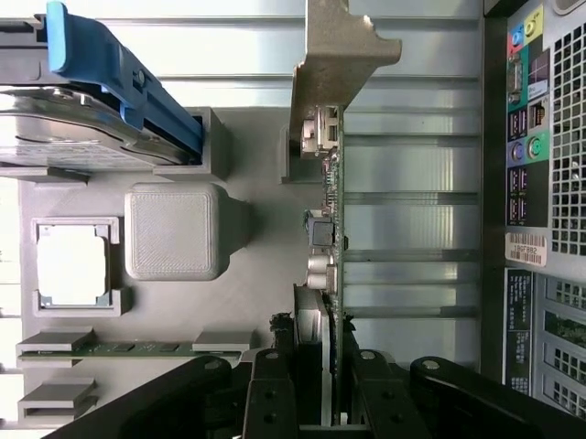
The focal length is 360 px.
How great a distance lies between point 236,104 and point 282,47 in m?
0.050

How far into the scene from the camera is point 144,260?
0.337 ft

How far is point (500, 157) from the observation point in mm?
229

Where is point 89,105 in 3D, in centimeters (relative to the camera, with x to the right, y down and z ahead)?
(-5.9, -3.5, 10.4)

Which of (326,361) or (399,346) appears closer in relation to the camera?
(326,361)

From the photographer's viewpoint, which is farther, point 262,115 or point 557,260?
point 262,115

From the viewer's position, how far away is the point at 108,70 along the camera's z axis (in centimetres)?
9.6

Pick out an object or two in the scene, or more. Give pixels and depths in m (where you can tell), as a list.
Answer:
- gpu (336,230)
- tray (261,275): 0.245 m

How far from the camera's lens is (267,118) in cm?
24.3

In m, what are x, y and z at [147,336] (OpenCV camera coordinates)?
(-0.099, 0.077, 0.245)

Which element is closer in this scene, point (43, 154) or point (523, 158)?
point (43, 154)

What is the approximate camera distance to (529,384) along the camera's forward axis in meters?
0.234

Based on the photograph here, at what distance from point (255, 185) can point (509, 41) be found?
0.186 m

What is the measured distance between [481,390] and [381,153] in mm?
182

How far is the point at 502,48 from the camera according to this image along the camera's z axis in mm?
227

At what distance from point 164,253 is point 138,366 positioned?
0.181 metres

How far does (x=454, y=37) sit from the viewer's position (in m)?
0.242

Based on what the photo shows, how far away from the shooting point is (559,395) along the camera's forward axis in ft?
0.696
